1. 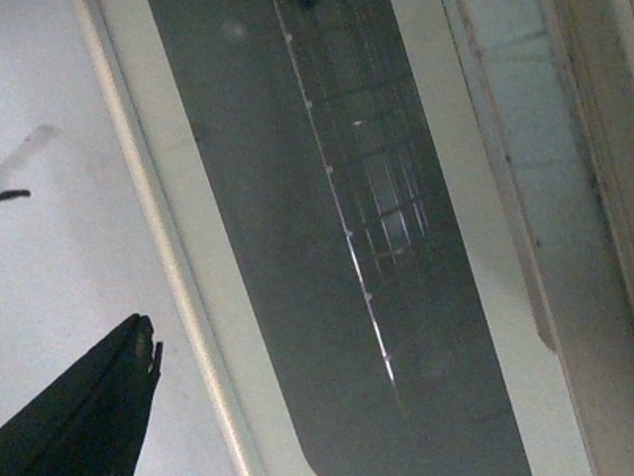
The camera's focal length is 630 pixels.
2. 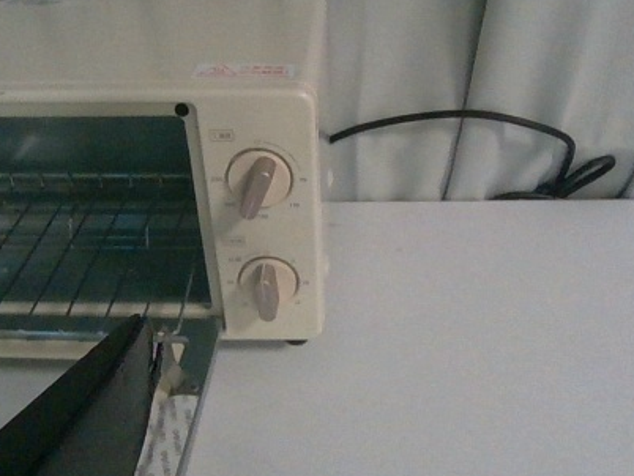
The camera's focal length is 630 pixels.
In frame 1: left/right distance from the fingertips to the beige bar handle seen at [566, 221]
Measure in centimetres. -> I need to move sideways to line up with the beige bar handle seen at [566, 221], and the move is 2.6 centimeters right.
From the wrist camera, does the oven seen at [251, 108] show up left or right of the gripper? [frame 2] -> Relative to my fingers, the oven seen at [251, 108] is on my left.
